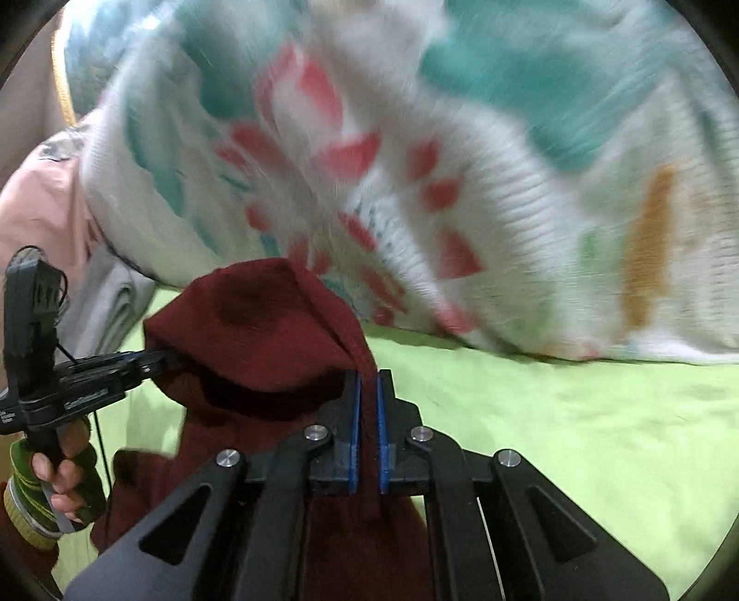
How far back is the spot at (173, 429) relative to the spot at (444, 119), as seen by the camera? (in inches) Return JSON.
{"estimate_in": 3.5}
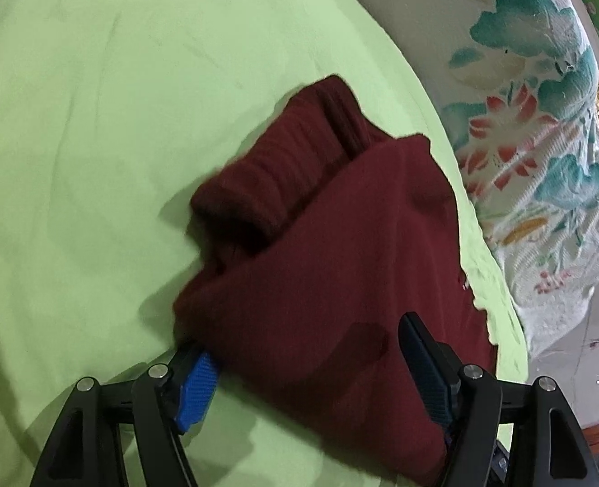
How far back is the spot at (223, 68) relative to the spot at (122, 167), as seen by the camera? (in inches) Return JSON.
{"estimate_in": 1.8}
